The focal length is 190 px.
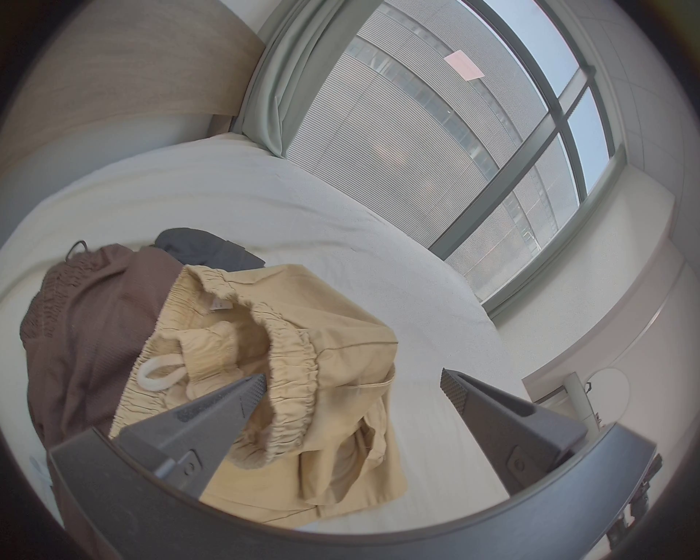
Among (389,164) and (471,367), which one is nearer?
(471,367)

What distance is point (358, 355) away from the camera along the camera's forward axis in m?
0.124

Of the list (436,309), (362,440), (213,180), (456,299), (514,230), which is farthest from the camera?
(514,230)

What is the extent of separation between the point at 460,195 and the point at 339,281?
1.307 metres

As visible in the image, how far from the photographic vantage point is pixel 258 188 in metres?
0.465

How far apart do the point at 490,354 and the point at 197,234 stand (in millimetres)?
1059

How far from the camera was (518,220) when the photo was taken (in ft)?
3.983

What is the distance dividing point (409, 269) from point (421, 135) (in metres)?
0.874

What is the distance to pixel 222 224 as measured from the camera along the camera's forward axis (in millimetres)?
297

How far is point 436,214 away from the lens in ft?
4.200

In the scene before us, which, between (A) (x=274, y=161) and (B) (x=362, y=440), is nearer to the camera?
(B) (x=362, y=440)

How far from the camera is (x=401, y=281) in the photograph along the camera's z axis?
2.002 ft

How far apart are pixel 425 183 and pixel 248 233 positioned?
3.937 feet

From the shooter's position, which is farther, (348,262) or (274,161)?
(274,161)

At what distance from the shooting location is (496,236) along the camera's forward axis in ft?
4.277

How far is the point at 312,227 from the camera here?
494 millimetres

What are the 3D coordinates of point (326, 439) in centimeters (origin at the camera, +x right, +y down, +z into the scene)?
(-1.5, 10.6, 10.3)

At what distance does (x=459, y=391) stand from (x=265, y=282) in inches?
7.77

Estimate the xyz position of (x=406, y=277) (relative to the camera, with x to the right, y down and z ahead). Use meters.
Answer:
(0.206, -0.012, 0.664)

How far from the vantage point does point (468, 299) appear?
1086 mm

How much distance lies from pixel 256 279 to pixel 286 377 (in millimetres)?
131

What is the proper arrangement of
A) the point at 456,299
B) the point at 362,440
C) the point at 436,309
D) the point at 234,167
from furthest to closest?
the point at 456,299
the point at 436,309
the point at 234,167
the point at 362,440

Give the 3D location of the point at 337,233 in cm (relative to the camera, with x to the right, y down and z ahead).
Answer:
(-3.8, -14.2, 55.9)
